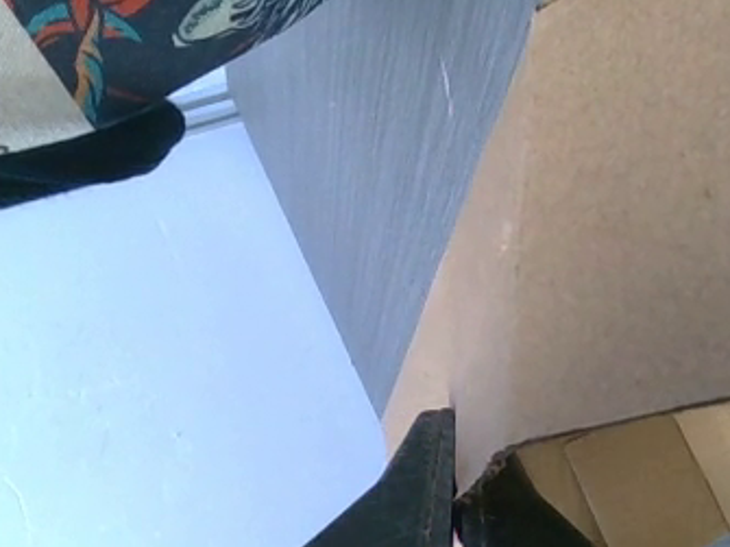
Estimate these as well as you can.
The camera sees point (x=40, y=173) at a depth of 0.209 m.
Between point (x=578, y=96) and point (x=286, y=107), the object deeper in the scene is point (x=286, y=107).
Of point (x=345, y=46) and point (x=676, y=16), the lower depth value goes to point (x=676, y=16).
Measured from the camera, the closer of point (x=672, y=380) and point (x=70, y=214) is point (x=672, y=380).
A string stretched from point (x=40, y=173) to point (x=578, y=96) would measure 0.149 m.
